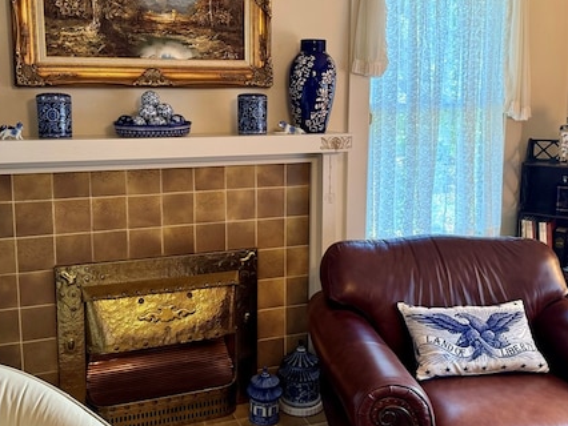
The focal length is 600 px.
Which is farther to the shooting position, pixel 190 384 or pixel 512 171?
pixel 512 171

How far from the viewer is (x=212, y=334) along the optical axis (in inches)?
107

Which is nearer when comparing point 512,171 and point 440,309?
point 440,309

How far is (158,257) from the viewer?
259 cm

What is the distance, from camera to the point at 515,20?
3025 mm

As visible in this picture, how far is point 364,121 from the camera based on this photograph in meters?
2.87

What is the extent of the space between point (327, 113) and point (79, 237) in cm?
120

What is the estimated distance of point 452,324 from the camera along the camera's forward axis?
7.30 ft

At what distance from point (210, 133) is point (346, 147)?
0.61 meters

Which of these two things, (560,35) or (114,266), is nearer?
(114,266)

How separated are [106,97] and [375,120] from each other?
1276 mm

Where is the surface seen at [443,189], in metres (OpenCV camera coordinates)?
(0.82, -0.12, 3.10)

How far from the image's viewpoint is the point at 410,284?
2.38 metres

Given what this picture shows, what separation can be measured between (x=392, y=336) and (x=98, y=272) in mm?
1225

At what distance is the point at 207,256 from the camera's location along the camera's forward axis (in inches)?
105

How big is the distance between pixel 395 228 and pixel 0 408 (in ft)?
6.58

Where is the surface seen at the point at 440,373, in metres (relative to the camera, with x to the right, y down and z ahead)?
(0.54, 0.55, 2.12)

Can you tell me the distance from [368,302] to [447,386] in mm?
415

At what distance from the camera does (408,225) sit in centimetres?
306

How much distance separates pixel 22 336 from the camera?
8.01 feet

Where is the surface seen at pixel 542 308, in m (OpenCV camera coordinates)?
(1.03, 0.38, 2.45)
